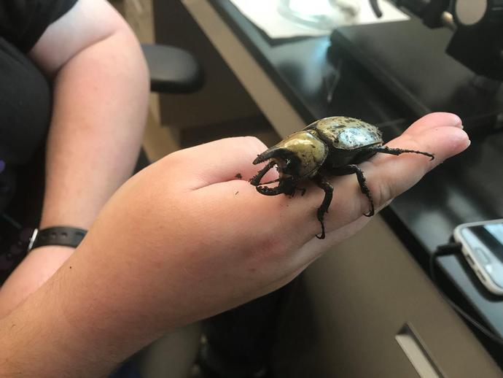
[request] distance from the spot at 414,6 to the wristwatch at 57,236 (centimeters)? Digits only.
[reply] 51.8
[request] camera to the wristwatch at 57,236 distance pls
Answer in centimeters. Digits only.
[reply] 71.8
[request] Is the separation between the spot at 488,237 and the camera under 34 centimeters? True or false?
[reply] false
